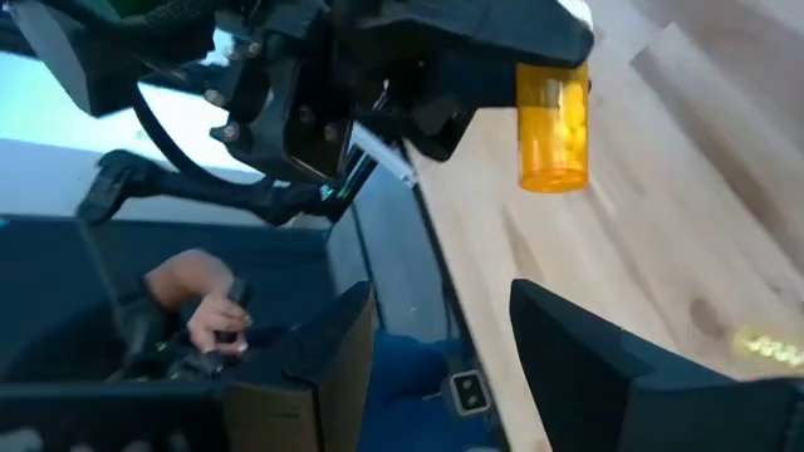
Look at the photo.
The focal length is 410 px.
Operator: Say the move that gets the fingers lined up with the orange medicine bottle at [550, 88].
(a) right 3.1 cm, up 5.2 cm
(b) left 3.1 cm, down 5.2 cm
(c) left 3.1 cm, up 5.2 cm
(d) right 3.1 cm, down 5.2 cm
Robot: a
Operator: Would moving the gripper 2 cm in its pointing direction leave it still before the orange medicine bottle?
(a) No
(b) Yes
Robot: b
